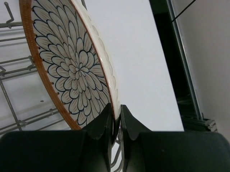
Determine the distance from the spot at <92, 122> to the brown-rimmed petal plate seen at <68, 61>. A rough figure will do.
137mm.
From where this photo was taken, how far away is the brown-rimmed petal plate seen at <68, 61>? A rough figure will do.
204mm.
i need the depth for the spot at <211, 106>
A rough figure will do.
631mm.
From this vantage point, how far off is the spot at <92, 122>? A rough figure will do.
95mm.
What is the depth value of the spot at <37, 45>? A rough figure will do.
206mm.
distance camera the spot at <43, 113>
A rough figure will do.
308mm.
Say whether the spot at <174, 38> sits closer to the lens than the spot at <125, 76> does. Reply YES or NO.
NO.
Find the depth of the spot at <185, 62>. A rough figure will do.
649mm.
